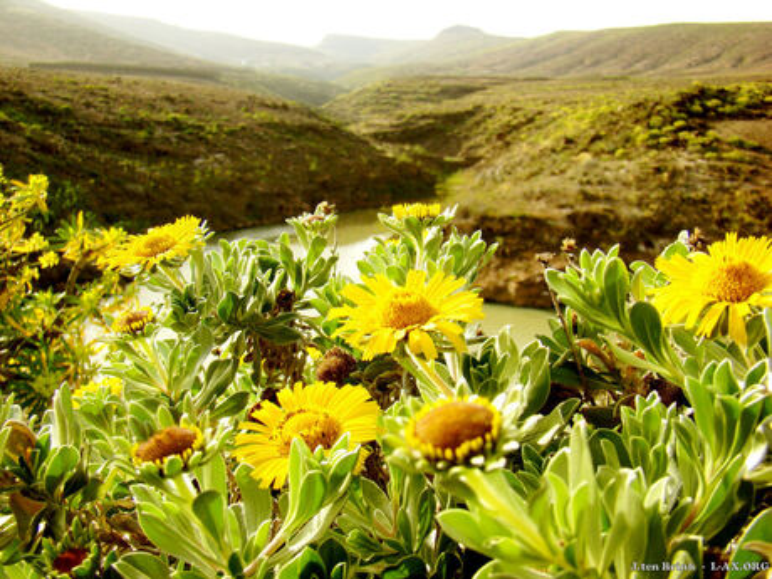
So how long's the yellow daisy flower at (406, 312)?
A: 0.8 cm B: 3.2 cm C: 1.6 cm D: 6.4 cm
D
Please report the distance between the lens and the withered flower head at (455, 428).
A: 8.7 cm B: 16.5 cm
B
